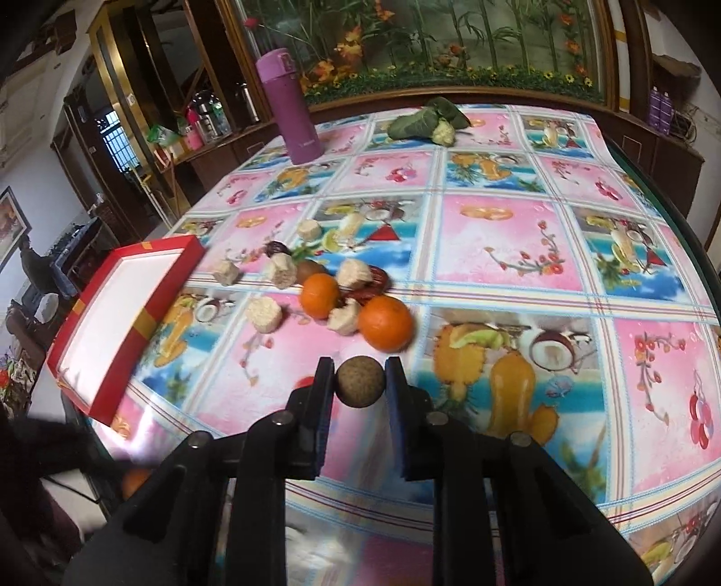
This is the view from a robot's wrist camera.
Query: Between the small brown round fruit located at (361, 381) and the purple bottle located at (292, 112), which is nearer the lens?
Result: The small brown round fruit
